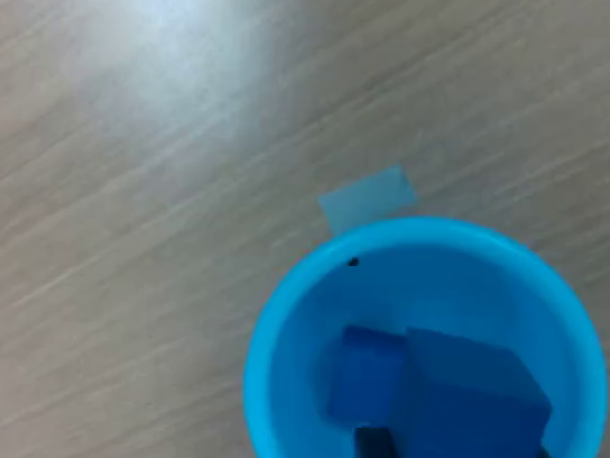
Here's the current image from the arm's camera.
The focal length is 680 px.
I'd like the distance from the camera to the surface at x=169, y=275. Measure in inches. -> 10.6
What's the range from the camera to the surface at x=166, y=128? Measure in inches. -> 10.3
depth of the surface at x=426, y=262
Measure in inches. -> 9.8
